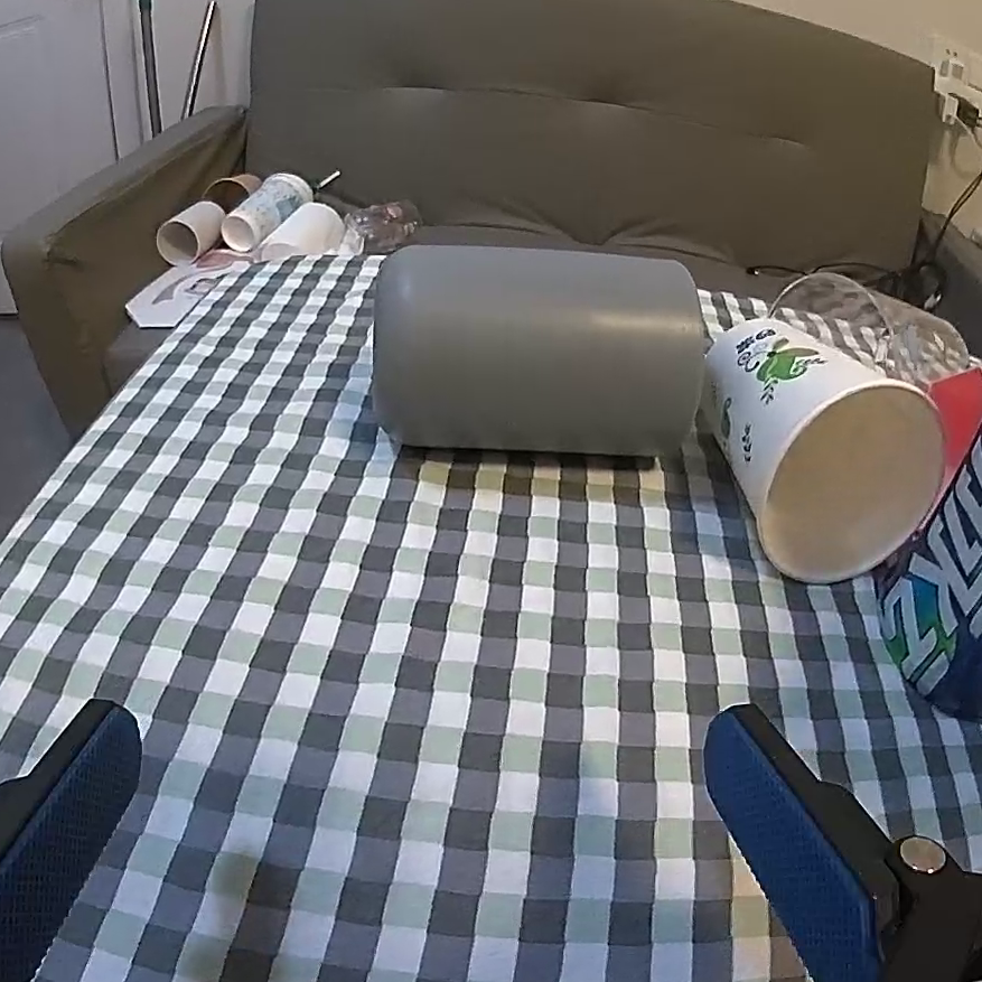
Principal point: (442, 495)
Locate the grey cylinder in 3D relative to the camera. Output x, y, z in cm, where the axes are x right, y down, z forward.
(2.1, -5.0, 19.9)
